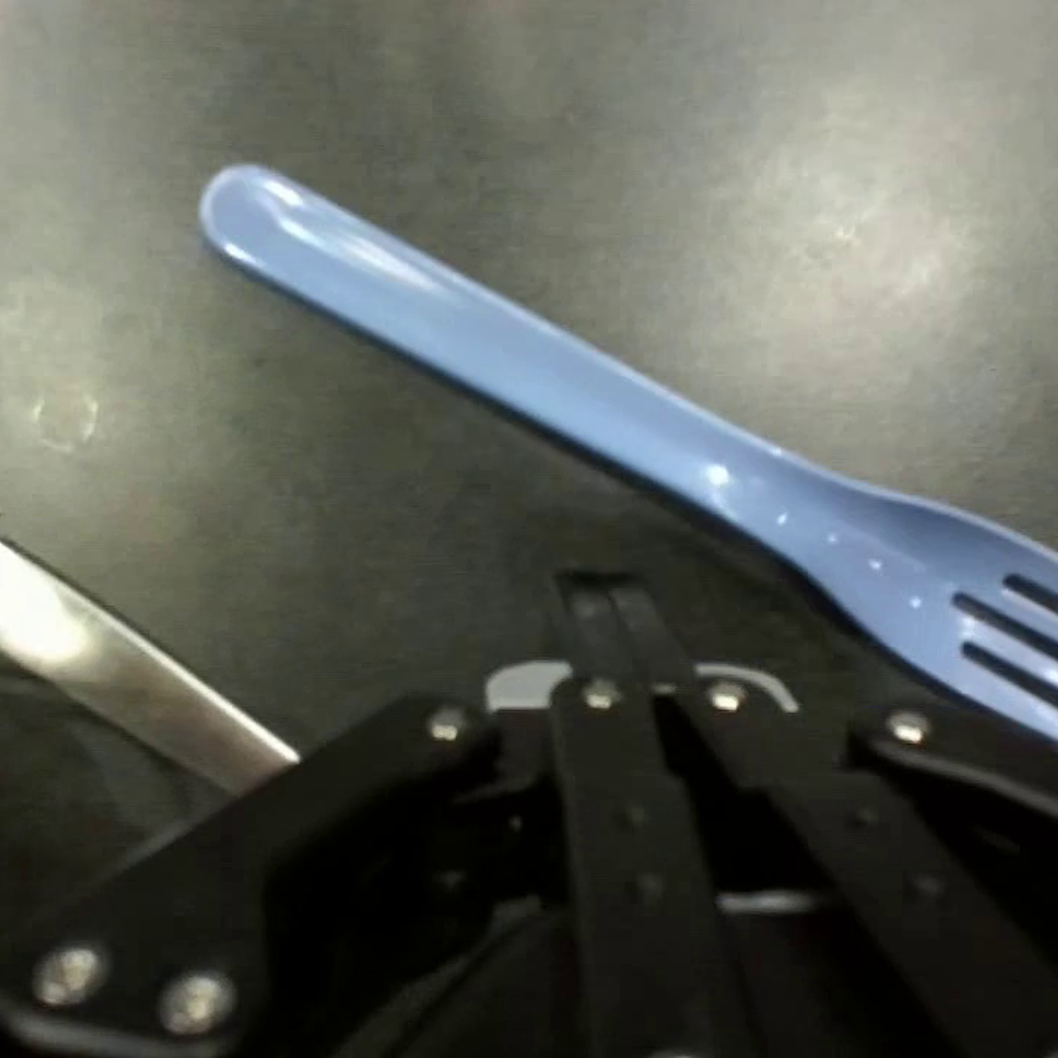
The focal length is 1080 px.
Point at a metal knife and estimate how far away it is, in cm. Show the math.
Position in the image: (115, 663)
Endpoints: (94, 712), (144, 637)
Size in pixels = sqrt((144 - 94)**2 + (712 - 637)**2) = 90 px
Real size ~ 1.8 cm
Distance = focal length * real size / size in pixels = 1080 * 1.8 / 90 = 21.6 cm
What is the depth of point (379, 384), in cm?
19.8
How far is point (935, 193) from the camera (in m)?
0.18
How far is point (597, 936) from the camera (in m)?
0.08
